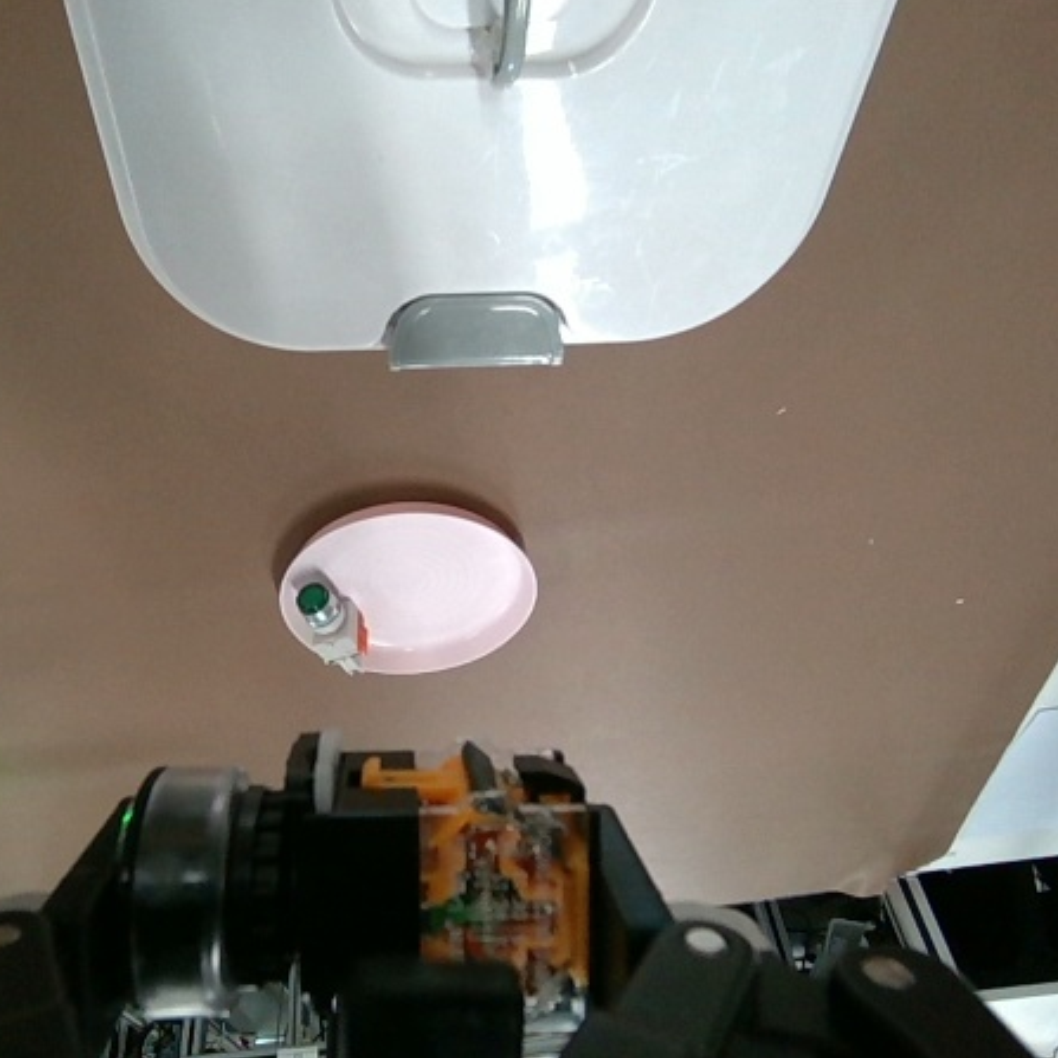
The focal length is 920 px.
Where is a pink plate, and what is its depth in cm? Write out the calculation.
Pixel: (436, 581)
Endpoints: (280, 588), (536, 588)
Span in the image = 536 - 280 = 256 px
Actual span ≈ 18.1 cm
Distance from the camera = focal length * actual span / span in the image = 920 * 18.1 / 256 = 65.0 cm
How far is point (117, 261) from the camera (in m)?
0.468
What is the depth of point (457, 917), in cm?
12.5
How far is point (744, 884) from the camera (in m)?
1.117
